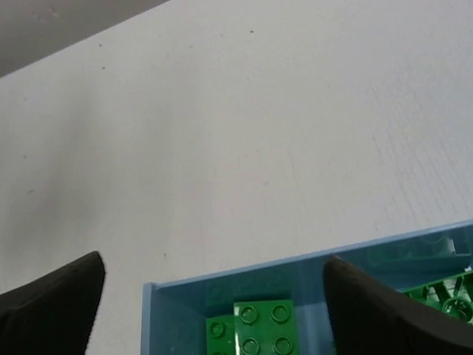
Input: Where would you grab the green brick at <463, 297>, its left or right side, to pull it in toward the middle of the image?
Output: left
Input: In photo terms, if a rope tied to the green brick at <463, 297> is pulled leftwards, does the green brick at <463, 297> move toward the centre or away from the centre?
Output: toward the centre
